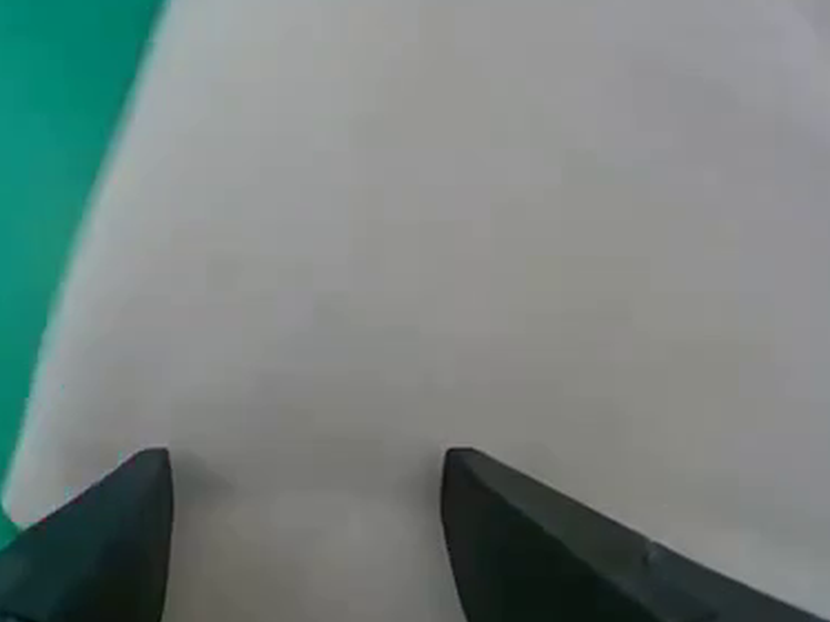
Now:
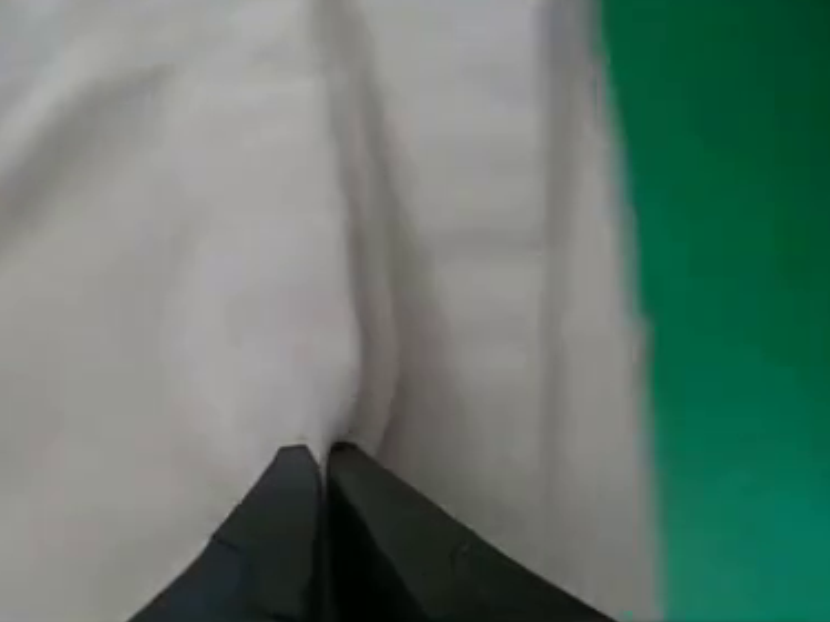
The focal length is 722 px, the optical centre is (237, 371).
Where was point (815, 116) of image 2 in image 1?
out of view
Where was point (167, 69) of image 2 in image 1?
out of view
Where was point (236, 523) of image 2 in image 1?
on the gripper
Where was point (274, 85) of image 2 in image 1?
out of view
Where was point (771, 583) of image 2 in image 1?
out of view
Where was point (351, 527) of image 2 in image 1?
on the gripper
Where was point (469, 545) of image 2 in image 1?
on the gripper
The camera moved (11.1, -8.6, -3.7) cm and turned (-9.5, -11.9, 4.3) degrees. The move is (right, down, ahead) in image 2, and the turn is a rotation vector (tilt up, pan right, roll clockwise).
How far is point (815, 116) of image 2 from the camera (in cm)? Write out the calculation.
In image 1: out of view, so can't triangulate
Depth by eye ≈ 16.5 cm
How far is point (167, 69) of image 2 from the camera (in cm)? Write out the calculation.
In image 1: out of view, so can't triangulate
Depth by eye ≈ 16.6 cm
